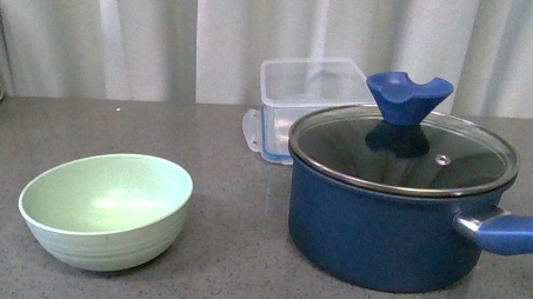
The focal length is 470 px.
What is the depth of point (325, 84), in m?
0.70
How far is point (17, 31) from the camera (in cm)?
70.9
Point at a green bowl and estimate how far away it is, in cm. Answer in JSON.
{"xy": [104, 213], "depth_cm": 41.6}
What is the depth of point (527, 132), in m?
0.63
